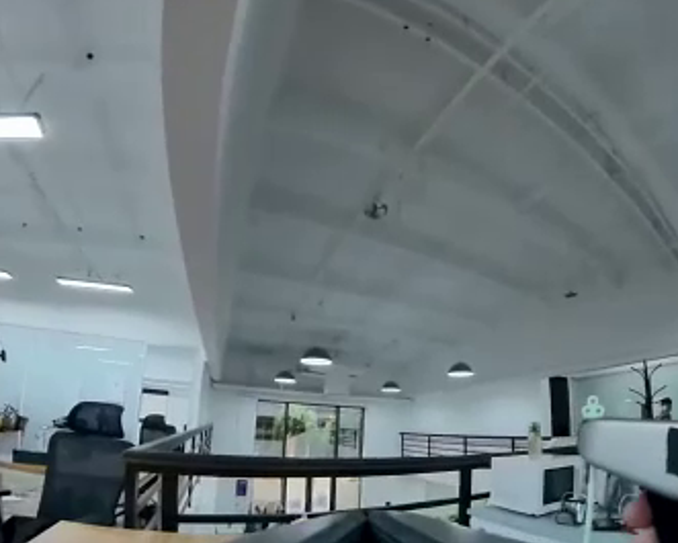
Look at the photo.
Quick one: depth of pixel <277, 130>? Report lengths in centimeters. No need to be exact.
288
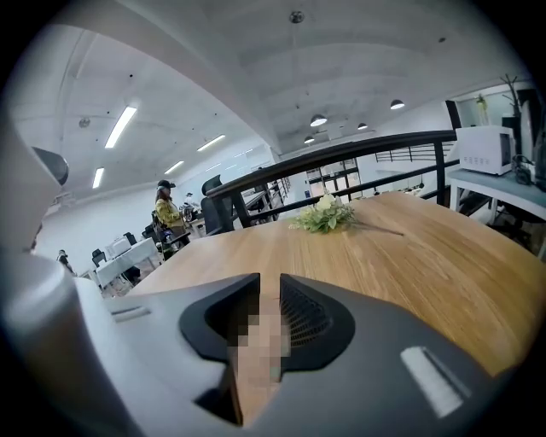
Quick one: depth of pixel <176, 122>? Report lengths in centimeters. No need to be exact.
285
